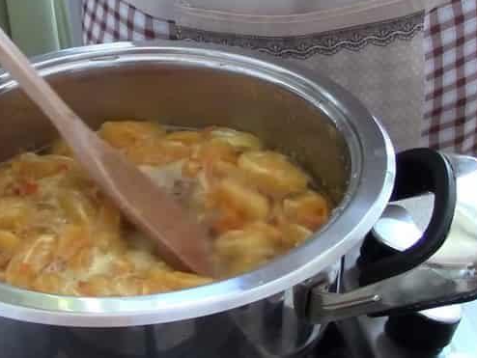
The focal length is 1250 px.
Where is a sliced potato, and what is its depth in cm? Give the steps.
Location: (273, 173)
Edges: (238, 157), (306, 187)
Size in pixels = √((306 - 238)² + (187 - 157)²) = 74 px
Real size ≈ 4.3 cm
Depth = focal length × real size / size in pixels = 1250 × 4.3 / 74 = 72.6 cm
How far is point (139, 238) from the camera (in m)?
0.695
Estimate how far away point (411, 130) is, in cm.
85.2
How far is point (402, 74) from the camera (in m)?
0.822
